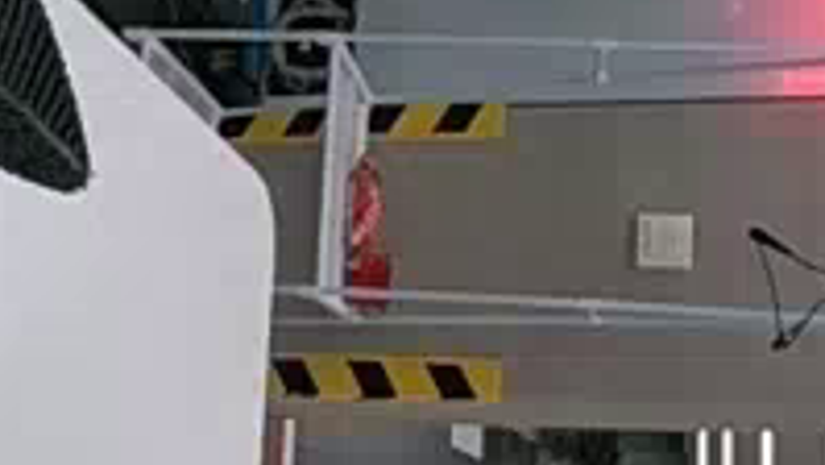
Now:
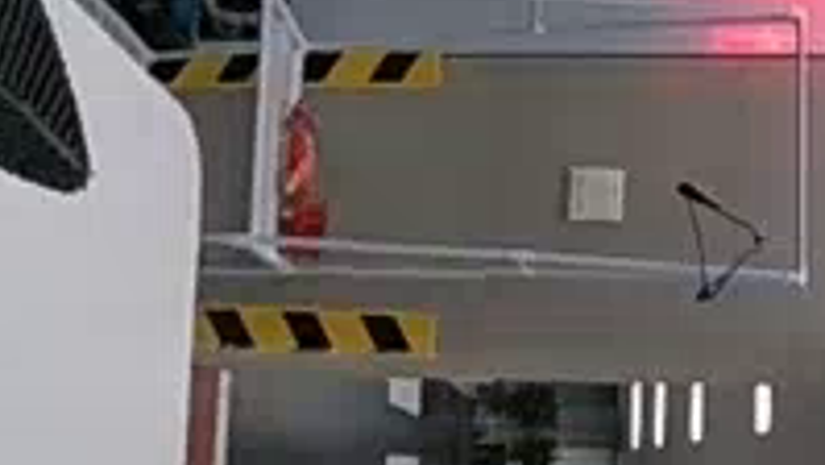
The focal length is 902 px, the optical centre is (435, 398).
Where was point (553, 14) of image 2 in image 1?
[618, 62]
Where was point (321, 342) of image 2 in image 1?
[386, 390]
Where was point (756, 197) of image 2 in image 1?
out of view
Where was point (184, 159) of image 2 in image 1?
[258, 223]
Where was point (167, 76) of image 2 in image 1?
[234, 132]
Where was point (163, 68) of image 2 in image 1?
[231, 124]
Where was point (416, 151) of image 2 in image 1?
[481, 200]
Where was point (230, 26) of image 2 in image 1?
[298, 82]
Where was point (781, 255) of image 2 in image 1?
out of view
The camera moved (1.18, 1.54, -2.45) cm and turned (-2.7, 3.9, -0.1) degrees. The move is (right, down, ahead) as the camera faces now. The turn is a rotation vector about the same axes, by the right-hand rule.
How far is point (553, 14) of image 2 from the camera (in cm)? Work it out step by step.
Match in image 1: (618, 62)
Lens distortion: small
With the camera's turn undone = (618, 62) rotated by (2.7, -3.9, 0.1) degrees = (558, 17)
Disparity in x = 558 - 553 = 5 px, too small to triangulate
Depth ~ 212.2 cm
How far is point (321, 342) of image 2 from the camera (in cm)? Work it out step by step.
Match in image 1: (386, 390)
Lens distortion: small
With the camera's turn undone = (386, 390) rotated by (2.7, -3.9, 0.1) degrees = (324, 347)
Disparity in y = 347 - 342 = 5 px, too small to triangulate
Depth ~ 214.5 cm
